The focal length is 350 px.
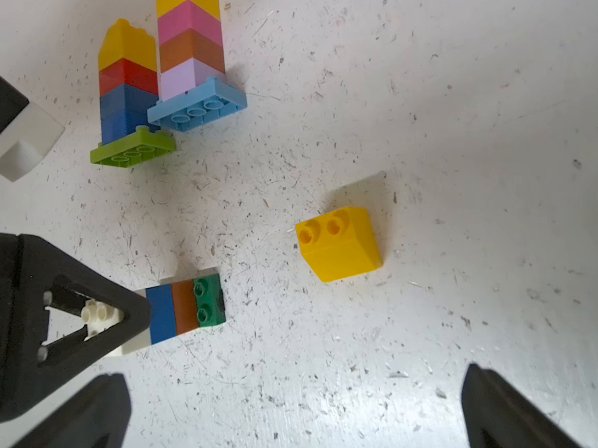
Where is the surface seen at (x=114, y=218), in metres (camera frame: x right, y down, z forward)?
(-0.167, -0.006, 0.310)

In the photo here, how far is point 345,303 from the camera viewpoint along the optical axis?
0.672ft

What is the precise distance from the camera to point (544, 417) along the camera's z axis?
0.076 m

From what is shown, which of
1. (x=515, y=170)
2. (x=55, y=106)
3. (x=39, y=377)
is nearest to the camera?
(x=39, y=377)

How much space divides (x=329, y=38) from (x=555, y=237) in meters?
0.155

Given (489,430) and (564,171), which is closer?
(489,430)

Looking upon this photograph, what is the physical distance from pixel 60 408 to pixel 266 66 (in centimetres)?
20.7

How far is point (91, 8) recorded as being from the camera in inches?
13.16

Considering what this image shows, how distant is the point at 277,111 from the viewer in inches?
8.93

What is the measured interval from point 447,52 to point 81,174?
33.5cm

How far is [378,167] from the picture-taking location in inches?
7.68

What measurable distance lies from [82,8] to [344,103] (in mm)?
324

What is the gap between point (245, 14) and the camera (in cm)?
24.1

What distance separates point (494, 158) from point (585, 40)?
0.192 feet

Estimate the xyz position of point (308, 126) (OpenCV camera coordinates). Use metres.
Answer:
(0.006, -0.058, 0.216)

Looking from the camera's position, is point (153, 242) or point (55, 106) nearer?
point (153, 242)

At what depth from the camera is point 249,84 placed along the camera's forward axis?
0.238 m

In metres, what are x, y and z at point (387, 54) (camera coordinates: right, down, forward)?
(0.049, -0.090, 0.192)

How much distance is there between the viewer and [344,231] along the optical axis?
17.2 cm

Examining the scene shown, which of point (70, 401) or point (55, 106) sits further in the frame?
point (55, 106)

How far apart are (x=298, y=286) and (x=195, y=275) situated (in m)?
0.087

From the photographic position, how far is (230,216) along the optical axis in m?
0.245

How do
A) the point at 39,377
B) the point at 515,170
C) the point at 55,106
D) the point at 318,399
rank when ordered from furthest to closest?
the point at 55,106
the point at 318,399
the point at 515,170
the point at 39,377
